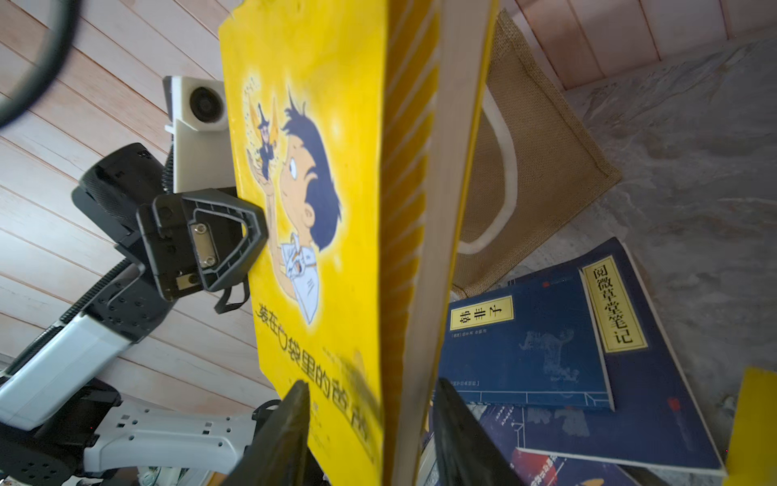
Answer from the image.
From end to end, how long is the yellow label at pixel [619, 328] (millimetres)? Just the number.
88
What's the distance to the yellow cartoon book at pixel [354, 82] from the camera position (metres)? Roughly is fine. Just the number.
0.07
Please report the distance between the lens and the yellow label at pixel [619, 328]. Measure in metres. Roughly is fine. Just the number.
0.25
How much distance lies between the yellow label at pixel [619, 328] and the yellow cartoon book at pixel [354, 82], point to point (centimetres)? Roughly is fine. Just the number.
31
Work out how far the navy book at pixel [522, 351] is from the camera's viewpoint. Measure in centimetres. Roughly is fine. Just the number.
30
